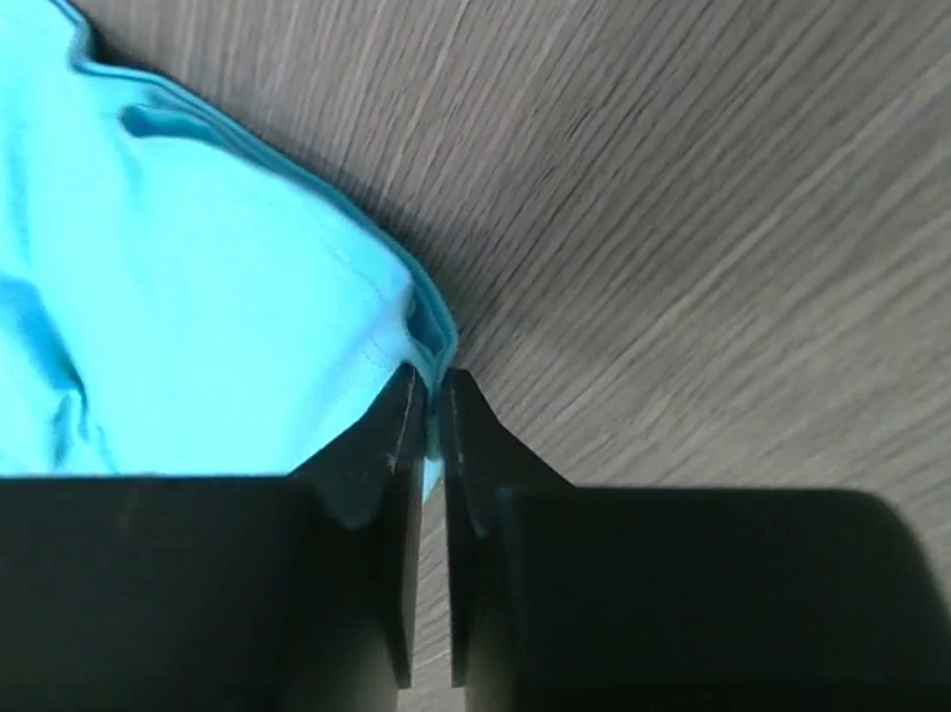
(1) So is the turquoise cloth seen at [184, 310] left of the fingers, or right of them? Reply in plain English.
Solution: Measured against the claw, the turquoise cloth seen at [184, 310] lies left.
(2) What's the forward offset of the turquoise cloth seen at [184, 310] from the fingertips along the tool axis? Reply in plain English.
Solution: The remaining forward travel before the fingers are even with the turquoise cloth seen at [184, 310] is 2.4 in.
